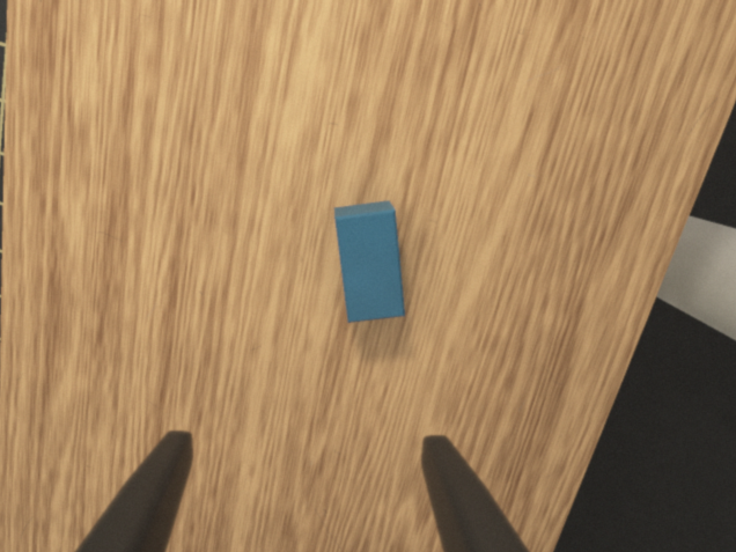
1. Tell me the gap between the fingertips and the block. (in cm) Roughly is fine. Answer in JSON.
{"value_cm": 18}
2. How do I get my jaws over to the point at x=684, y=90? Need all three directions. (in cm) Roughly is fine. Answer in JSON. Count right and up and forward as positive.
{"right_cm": 20, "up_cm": 7, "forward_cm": 21}
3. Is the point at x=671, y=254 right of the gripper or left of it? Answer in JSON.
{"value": "right"}
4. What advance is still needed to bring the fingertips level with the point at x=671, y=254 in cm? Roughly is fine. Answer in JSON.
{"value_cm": 21}
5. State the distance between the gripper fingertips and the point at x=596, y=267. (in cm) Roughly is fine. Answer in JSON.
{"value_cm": 27}
